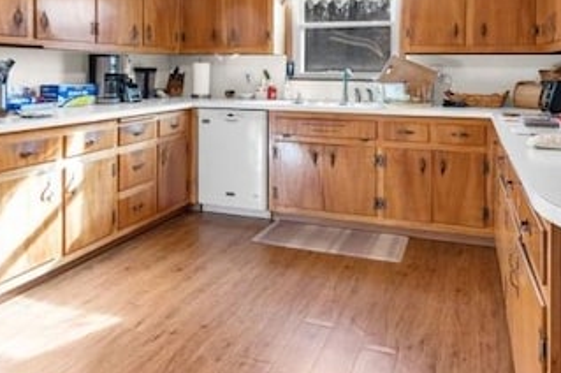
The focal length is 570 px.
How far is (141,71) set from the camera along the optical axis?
15.4 feet

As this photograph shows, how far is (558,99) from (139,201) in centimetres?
276

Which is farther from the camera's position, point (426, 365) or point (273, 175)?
point (273, 175)

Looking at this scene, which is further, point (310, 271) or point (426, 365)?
point (310, 271)

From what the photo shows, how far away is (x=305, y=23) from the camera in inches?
191

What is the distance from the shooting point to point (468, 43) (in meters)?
4.09

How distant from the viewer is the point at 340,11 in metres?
4.74

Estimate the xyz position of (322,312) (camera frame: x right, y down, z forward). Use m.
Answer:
(0.20, 0.61, 2.85)

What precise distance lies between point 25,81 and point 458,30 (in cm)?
307

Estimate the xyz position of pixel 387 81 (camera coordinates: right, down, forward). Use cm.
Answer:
(83, -82, 433)

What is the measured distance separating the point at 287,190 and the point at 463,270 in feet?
4.70

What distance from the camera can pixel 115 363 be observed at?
7.70 ft

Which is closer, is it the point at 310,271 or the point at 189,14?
the point at 310,271

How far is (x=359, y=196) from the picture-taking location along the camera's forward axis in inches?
163

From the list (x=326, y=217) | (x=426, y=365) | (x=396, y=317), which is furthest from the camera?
(x=326, y=217)

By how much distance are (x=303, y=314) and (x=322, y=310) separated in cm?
10

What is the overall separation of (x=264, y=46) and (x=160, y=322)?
8.88 feet

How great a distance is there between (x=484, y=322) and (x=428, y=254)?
1.01 metres

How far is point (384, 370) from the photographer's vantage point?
7.66ft

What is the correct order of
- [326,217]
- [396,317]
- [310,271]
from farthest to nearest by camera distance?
[326,217] > [310,271] > [396,317]

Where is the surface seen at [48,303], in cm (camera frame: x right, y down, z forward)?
(-118, 58, 292)

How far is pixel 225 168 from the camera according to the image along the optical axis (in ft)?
14.7

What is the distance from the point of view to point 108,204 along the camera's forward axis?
11.8 ft
